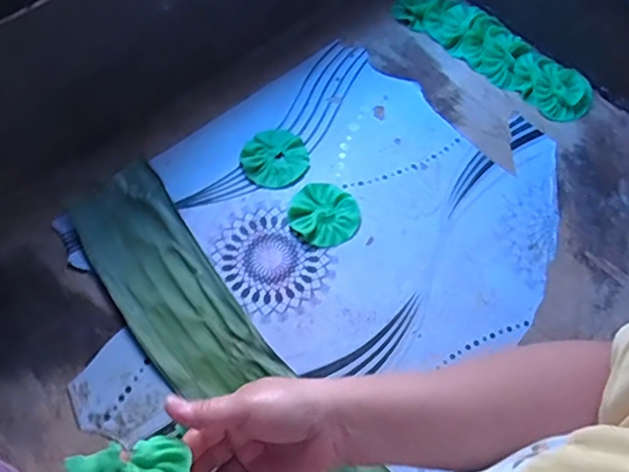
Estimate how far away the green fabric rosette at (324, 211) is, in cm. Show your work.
Endpoints: (287, 215), (361, 215)
Actual size ≈ 7.9 cm
Size in the image = 361 - 287 = 74 px
Focal length ≈ 570 px
Depth = focal length * actual size / size in the image = 570 * 7.9 / 74 = 60.9 cm
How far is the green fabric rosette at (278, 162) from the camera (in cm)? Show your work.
Endpoints: (239, 159), (309, 159)
Actual size ≈ 7.8 cm
Size in the image = 309 - 239 = 70 px
Depth = focal length * actual size / size in the image = 570 * 7.8 / 70 = 63.5 cm
